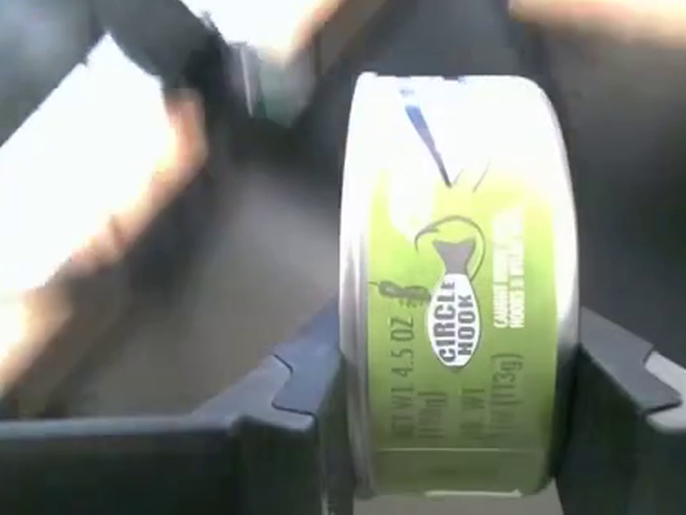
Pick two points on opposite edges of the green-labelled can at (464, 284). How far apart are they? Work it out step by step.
Real size: about 3.3 cm
Opposite edges: (340, 284), (576, 284)
Apparent size = 576 - 340 = 236 px
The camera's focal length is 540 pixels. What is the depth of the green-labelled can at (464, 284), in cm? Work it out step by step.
Depth = focal length * real size / apparent size = 540 * 3.3 / 236 = 7.6 cm
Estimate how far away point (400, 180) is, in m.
0.077
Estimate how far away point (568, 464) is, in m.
0.081
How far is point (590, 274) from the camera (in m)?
0.324
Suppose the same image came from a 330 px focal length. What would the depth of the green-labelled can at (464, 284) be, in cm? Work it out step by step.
Depth = focal length * real size / apparent size = 330 * 3.3 / 236 = 4.6 cm
